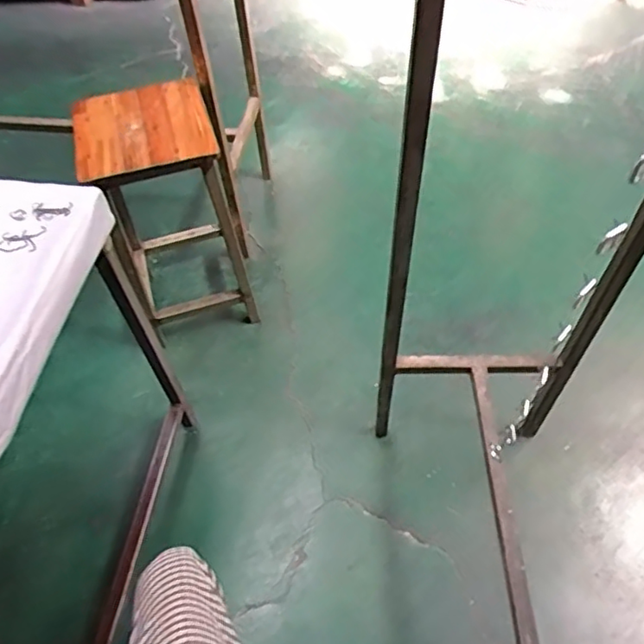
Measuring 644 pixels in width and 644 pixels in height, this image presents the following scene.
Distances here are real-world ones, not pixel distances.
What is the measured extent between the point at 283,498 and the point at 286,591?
0.760 ft

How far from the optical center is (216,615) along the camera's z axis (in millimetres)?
709

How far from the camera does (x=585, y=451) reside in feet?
4.90

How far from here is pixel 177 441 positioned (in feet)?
5.40

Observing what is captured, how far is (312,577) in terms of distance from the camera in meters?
1.35

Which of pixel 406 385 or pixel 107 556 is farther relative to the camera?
pixel 406 385

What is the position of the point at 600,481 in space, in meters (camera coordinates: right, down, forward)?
(0.677, 0.388, 1.448)

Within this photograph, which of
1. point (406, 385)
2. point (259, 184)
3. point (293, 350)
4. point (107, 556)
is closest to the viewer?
point (107, 556)

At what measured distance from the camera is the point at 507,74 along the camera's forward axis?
2652 mm

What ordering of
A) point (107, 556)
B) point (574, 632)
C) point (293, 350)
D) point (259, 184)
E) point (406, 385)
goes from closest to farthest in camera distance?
point (574, 632)
point (107, 556)
point (406, 385)
point (293, 350)
point (259, 184)

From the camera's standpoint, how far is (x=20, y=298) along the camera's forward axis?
0.83 meters

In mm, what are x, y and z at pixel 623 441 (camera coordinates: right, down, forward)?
(758, 299, 1495)

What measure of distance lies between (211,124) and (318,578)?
1.16m

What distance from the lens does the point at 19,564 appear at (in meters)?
1.47

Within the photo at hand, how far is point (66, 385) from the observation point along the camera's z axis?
5.729ft

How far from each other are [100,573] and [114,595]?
0.459 feet

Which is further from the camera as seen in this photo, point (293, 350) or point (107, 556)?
point (293, 350)

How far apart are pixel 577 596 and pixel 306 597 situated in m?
0.59

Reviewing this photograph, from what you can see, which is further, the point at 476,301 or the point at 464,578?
the point at 476,301

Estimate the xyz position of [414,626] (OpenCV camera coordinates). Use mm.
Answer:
(200, 658, 1292)

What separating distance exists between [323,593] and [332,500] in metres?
0.21

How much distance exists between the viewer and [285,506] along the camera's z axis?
1479mm

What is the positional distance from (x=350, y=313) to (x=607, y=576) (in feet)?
3.11
